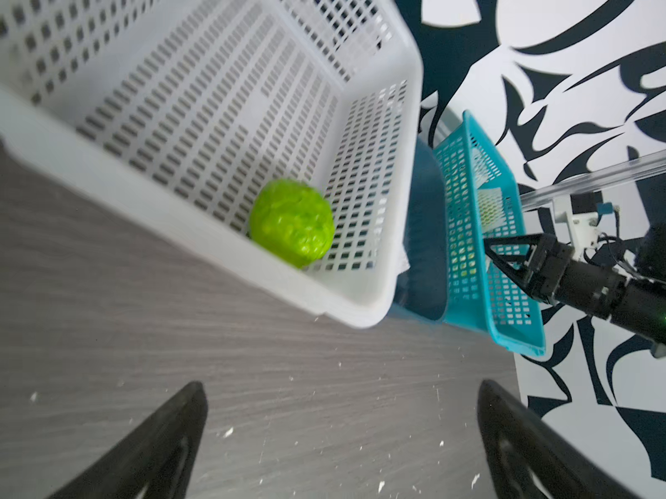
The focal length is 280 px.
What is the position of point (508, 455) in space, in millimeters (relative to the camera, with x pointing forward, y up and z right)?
(81, -55, 50)

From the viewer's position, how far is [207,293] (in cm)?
22.1

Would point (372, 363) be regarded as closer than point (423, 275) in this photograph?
Yes

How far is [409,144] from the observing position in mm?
280

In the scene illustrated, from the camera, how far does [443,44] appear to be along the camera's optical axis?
425 millimetres

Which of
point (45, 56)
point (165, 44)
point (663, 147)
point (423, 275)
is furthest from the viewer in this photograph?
point (663, 147)

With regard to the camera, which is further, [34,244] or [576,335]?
[576,335]

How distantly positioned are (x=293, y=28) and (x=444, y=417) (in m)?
0.531

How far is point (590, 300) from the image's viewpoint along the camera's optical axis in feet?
1.085

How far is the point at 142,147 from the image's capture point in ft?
0.673

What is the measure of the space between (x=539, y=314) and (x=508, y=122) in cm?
35.8

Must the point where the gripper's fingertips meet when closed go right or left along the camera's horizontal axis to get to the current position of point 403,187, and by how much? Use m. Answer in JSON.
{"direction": "right", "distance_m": 0.064}

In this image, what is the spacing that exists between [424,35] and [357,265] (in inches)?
15.11

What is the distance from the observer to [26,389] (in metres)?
0.150

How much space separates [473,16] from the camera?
388mm

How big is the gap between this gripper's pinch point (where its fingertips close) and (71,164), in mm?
120

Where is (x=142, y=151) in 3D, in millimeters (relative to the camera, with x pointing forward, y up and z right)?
(205, 68, -141)

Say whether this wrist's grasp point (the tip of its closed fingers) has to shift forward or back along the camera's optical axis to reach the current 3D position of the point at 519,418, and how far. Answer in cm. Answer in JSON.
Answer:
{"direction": "back", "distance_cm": 2.1}

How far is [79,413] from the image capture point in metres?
0.162

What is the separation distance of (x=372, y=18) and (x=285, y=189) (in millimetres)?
249

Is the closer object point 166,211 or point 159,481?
point 159,481

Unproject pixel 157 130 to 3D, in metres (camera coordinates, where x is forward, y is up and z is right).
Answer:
(0.214, 0.086, -0.135)

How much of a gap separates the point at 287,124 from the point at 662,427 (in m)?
0.840

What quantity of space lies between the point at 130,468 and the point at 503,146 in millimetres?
756

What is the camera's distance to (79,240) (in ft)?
0.572

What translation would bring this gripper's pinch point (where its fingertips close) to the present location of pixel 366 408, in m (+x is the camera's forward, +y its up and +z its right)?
(0.217, -0.117, 0.037)

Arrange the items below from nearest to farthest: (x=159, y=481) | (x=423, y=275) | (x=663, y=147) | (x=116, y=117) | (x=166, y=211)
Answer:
(x=159, y=481)
(x=166, y=211)
(x=116, y=117)
(x=423, y=275)
(x=663, y=147)
